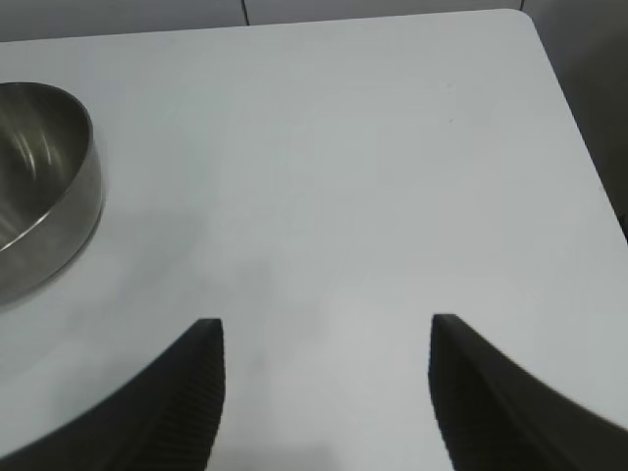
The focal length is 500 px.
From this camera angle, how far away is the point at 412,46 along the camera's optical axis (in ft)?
1.759

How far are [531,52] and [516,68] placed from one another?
1.33 inches

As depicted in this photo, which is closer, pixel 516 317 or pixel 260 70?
pixel 516 317

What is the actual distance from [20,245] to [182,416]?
0.268 metres

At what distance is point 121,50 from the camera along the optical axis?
1.837 ft

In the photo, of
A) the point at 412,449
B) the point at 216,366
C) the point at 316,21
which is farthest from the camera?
the point at 316,21

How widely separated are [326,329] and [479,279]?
11.2cm

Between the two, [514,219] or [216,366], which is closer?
[216,366]

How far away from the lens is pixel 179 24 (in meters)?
0.626

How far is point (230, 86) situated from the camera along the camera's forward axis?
0.506 metres

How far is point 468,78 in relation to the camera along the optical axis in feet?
1.626

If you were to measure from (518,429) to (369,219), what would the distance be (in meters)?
0.317

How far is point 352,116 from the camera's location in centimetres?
46.8

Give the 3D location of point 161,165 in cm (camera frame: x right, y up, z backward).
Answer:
(-13.6, 5.2, -44.0)

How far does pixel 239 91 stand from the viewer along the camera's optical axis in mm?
501

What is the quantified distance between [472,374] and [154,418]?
0.056 metres

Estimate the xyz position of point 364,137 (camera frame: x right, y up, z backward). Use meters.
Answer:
(0.042, 0.077, -0.448)

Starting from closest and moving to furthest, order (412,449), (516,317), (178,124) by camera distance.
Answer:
(412,449), (516,317), (178,124)

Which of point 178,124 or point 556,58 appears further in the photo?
point 556,58

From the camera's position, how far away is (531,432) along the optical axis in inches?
2.83

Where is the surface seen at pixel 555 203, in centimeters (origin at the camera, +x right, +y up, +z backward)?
(18.2, 1.6, -38.8)

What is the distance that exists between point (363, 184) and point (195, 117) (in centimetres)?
18.1

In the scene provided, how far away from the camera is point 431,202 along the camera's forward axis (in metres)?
0.396
